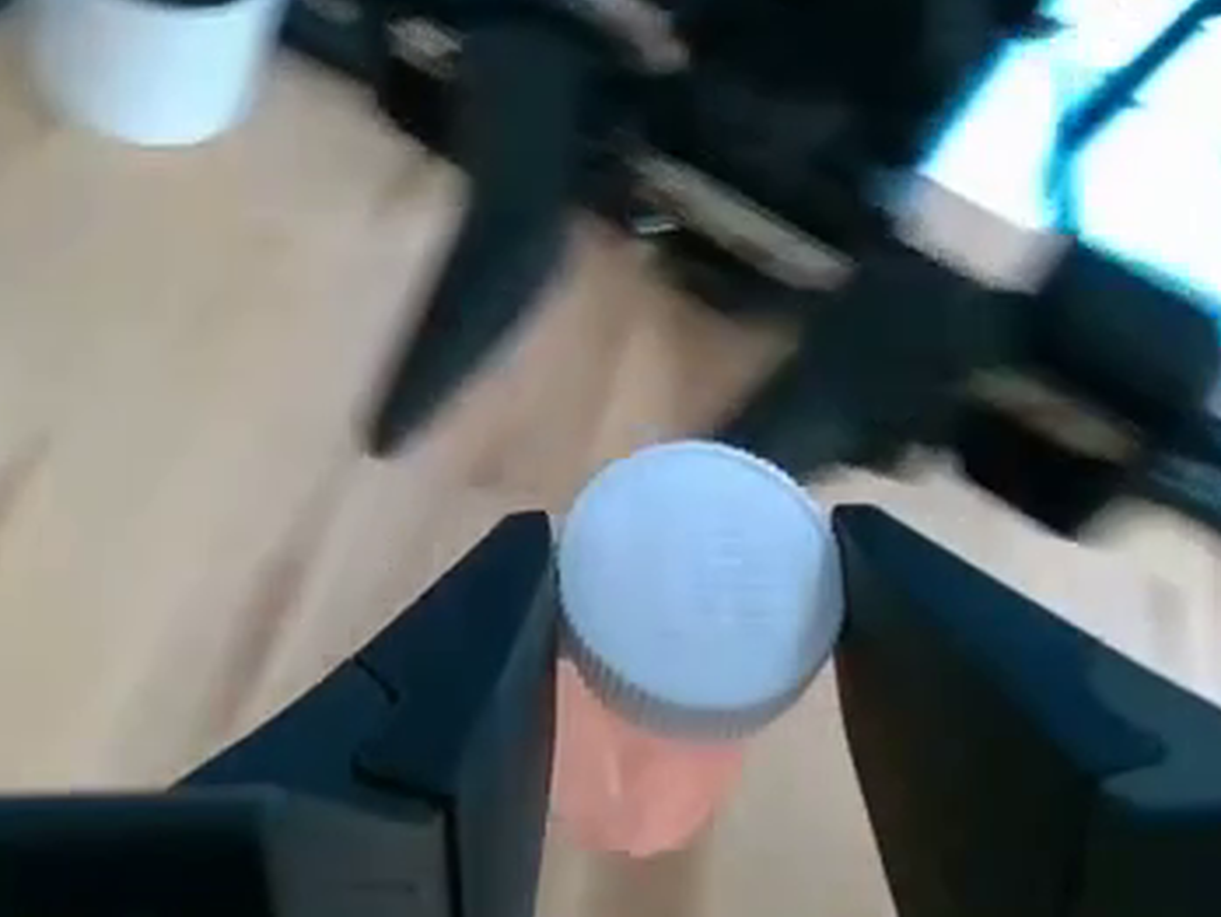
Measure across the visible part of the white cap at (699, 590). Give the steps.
Physical size ≈ 2.7 cm
Edge pixels: (699, 442), (699, 736)
Apparent size = 736 − 442 = 294 px
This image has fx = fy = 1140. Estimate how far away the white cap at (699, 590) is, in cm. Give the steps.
Distance = focal length × physical size / apparent size = 1140 × 2.7 / 294 = 10.5 cm
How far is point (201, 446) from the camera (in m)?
0.423
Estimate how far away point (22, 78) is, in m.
0.480
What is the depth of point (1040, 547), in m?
0.585
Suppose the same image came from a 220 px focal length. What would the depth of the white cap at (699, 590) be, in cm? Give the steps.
Distance = focal length × physical size / apparent size = 220 × 2.7 / 294 = 2.0 cm
